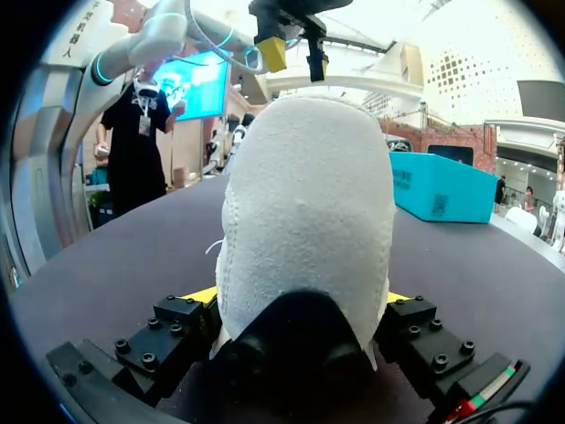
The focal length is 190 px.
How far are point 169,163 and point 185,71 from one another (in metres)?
2.370

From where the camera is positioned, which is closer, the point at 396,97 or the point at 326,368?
the point at 326,368

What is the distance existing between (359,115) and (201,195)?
1.616ft

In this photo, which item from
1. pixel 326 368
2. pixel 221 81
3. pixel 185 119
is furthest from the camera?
pixel 185 119

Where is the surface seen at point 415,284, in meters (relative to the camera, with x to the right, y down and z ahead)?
(0.127, 0.070, 0.143)

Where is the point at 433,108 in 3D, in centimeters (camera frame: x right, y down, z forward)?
(468.0, -337.6, 400.0)

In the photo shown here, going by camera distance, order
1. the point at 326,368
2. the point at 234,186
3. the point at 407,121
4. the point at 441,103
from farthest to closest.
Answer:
the point at 407,121 > the point at 441,103 > the point at 234,186 > the point at 326,368

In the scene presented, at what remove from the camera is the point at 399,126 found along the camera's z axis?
5.114 m

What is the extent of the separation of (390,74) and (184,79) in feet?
21.219

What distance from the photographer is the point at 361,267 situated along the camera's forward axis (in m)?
0.055

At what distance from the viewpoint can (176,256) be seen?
0.192m

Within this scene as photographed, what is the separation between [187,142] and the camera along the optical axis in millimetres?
3509

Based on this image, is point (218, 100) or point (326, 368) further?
point (218, 100)

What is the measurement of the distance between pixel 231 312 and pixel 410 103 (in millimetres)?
7288

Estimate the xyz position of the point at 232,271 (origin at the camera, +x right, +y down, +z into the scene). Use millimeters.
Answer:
(-17, 20, 61)

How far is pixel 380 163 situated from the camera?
6.0 cm

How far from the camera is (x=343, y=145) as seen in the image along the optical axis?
58 mm

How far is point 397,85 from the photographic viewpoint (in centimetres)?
450.3

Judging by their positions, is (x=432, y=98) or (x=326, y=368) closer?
(x=326, y=368)

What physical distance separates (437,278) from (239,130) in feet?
10.423

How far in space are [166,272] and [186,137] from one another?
4.133 m

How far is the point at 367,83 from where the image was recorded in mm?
4832

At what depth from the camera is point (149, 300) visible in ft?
0.393
